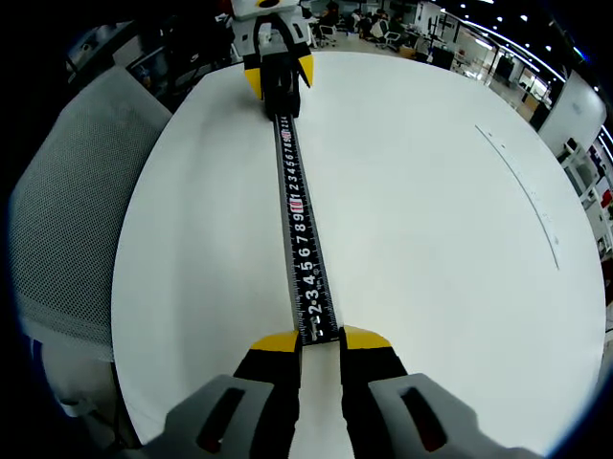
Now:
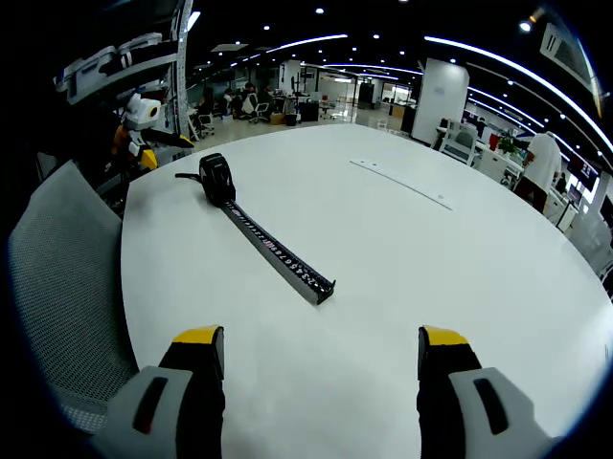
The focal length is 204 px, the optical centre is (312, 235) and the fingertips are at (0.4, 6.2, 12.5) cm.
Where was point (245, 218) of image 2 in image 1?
[293, 147]
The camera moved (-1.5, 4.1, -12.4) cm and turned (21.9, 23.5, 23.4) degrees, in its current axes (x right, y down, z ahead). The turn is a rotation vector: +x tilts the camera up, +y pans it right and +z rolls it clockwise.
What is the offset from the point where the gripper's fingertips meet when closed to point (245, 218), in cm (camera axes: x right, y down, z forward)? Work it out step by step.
Same point in image 1: (293, 147)
Lens distortion: small
With the camera's turn undone = (293, 147) rotated by (-21.9, -23.5, -23.4) degrees = (185, 256)
Disparity in x = 185 − 245 = -60 px
Pixels from centre = 185 − 312 = -127 px
Depth = (focal length × move right − pixels from centre × move ahead) ÷ disparity = (204 × (-1.5) − (-127) × (-12.4)) ÷ (-60) = (-306 − 1574.8) ÷ (-60) = -1880.8 ÷ (-60) = 31.3 cm
Right of the camera ≈ -10.7 cm
Down from the camera ≈ -2.7 cm
From the fingertips = (right, down, depth) − fingertips = (-10.7, -2.7, 31.3) − (0.4, 6.2, 12.5) = (-11.1, -8.9, 18.8) cm
Is that point where the fingertips would close? no
